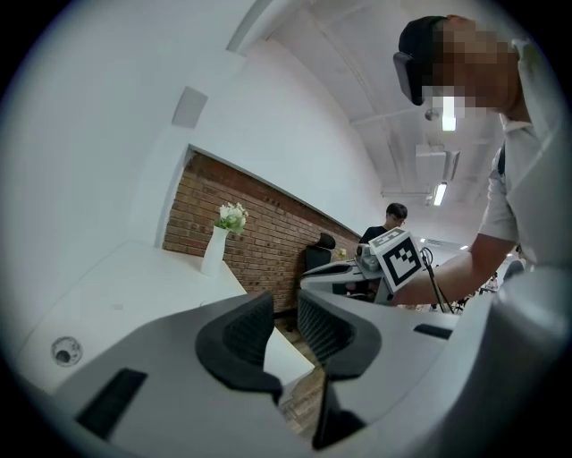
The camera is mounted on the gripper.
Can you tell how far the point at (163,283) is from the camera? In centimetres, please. 38.2 centimetres or so.
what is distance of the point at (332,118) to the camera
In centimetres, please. The point at (332,118) sits about 155.7 centimetres away.
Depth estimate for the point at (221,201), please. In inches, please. Close to 39.0 inches.
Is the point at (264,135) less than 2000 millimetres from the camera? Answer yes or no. Yes.
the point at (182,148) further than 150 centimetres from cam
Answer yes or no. No.
